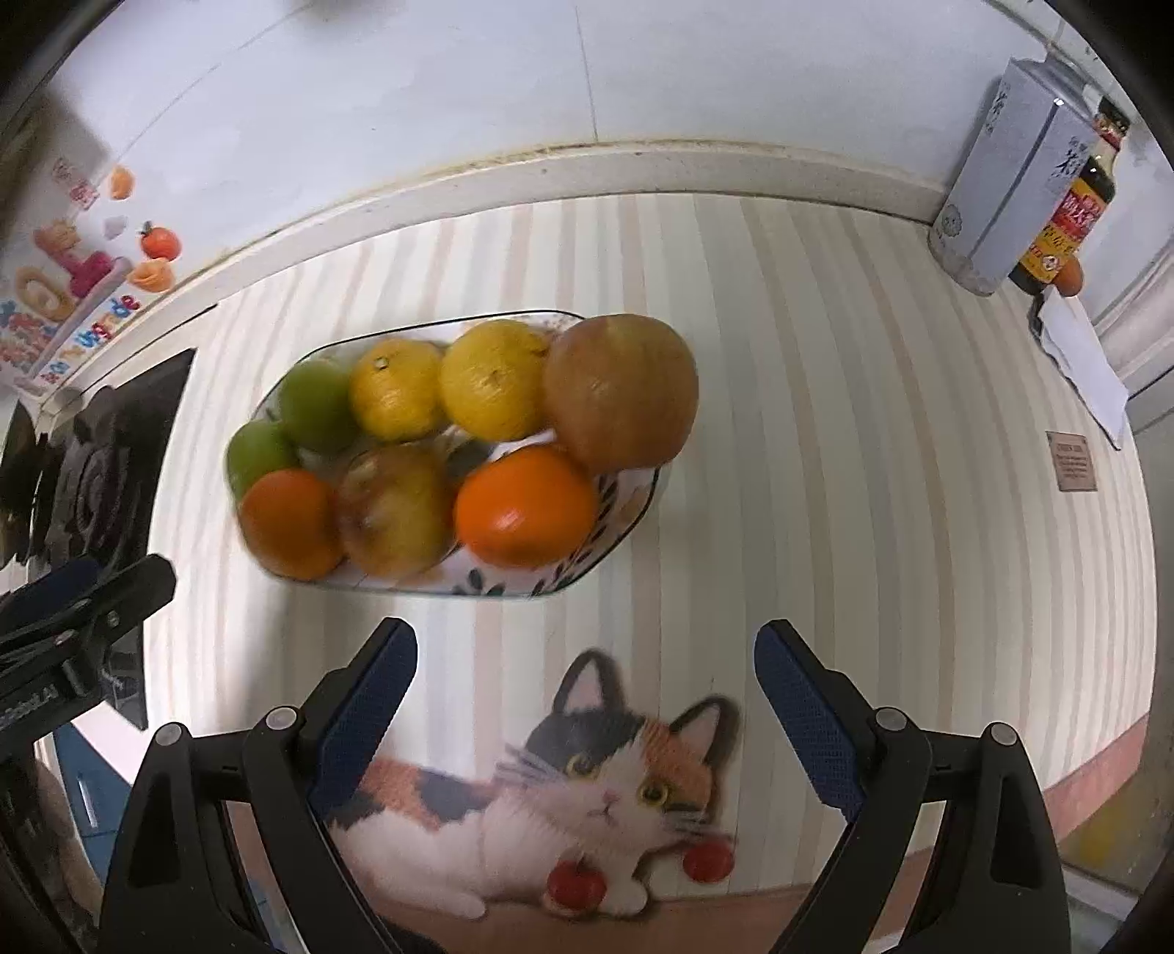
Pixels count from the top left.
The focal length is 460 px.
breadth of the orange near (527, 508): 6.0 cm.
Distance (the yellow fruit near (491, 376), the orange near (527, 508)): 6.4 cm.
